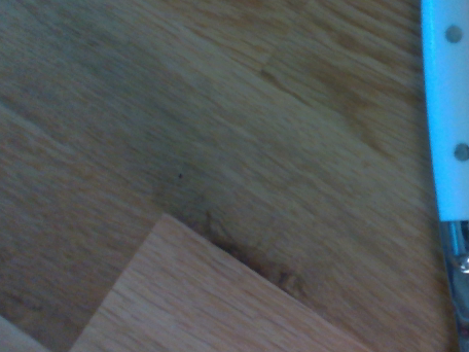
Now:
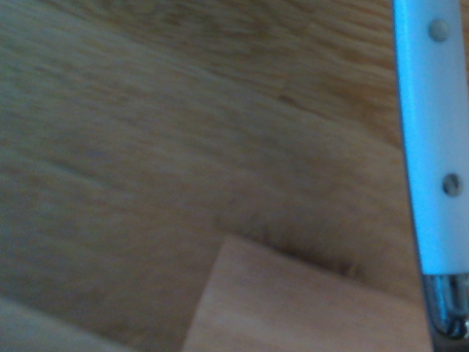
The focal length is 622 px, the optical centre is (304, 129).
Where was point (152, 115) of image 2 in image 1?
[118, 67]
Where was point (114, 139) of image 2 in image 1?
[73, 85]
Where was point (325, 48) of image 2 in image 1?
[317, 30]
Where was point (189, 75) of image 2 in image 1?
[166, 32]
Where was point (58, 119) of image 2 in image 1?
[16, 53]
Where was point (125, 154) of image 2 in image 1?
[82, 104]
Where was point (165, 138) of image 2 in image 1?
[127, 94]
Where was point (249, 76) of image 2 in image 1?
[230, 45]
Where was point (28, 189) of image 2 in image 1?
out of view
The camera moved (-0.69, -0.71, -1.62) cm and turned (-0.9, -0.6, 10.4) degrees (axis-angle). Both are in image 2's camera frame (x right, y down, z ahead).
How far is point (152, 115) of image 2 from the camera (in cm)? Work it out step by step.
Same point in image 1: (118, 67)
Lens distortion: small
With the camera's turn undone = (118, 67) rotated by (0.9, 0.6, -10.4) degrees = (116, 91)
Shift in x = 116 - 152 = -36 px
Pixels from centre = 116 - 304 = -188 px
Depth = (focal length * move right - pixels from centre * move ahead) / shift = (622 * (-0.69) - (-188) * (-1.62)) / (-36) = (-429.18 - 304.56) / (-36) = -733.74 / (-36) = 20.4 cm
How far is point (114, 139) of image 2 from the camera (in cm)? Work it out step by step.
Same point in image 1: (73, 85)
Lens distortion: small
With the camera's turn undone = (73, 85) rotated by (0.9, 0.6, -10.4) degrees = (75, 117)
Shift in x = 75 - 114 = -39 px
Pixels from centre = 75 - 304 = -229 px
Depth = (focal length * move right - pixels from centre * move ahead) / shift = (622 * (-0.69) - (-229) * (-1.62)) / (-39) = (-429.18 - 370.98) / (-39) = -800.16 / (-39) = 20.5 cm
